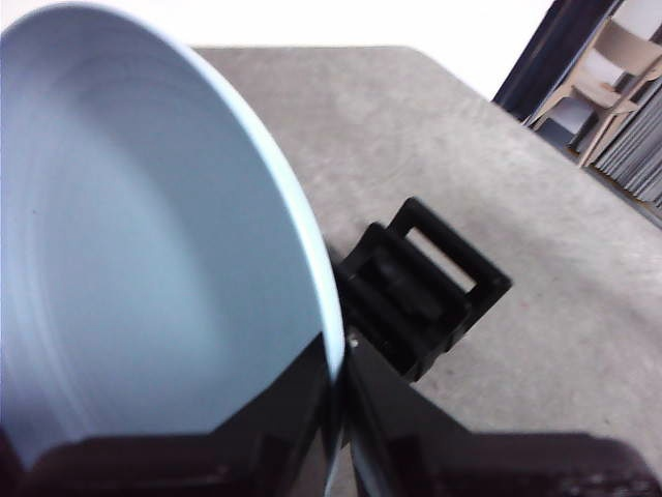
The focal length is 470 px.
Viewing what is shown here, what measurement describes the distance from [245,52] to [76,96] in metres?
0.57

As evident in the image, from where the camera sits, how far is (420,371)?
1.218 ft

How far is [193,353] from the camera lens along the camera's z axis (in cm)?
17.3

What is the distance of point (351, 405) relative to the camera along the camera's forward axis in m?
0.11

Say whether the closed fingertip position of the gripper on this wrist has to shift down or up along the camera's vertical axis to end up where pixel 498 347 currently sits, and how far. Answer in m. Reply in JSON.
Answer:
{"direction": "down", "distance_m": 0.068}

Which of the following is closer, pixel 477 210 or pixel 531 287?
pixel 531 287

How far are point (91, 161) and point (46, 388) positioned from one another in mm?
101

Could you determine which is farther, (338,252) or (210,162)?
(338,252)

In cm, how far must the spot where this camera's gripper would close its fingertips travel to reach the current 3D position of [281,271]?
2.8

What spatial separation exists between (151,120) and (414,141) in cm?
57.9

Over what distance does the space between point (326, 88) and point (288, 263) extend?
621mm

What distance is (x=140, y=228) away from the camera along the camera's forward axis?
176 mm

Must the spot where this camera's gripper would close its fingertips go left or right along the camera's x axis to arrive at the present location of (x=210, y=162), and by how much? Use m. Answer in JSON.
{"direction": "left", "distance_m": 0.040}

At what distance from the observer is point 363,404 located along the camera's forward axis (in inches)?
3.60

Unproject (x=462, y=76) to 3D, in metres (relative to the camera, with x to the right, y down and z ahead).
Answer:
(0.333, -0.466, 1.270)

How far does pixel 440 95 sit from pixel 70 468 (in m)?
0.89

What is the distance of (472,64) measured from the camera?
1265 mm

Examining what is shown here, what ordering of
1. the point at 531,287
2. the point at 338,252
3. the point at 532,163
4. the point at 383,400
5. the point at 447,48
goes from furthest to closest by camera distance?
the point at 447,48 → the point at 532,163 → the point at 531,287 → the point at 338,252 → the point at 383,400

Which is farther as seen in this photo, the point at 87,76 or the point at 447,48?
the point at 447,48

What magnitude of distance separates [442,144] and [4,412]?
648 millimetres

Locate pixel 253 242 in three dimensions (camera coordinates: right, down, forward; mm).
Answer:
(-27, -2, 147)

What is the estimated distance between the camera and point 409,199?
43.5 cm

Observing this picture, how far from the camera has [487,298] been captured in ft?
1.30

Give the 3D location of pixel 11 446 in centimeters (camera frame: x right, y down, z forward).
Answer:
(-13.9, 8.4, 19.9)

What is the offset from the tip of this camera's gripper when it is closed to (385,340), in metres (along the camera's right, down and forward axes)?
(0.032, 0.036, 0.190)

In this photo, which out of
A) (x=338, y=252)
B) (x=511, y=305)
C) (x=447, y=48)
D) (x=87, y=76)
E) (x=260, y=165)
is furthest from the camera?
(x=447, y=48)

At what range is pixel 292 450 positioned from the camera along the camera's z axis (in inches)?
2.95
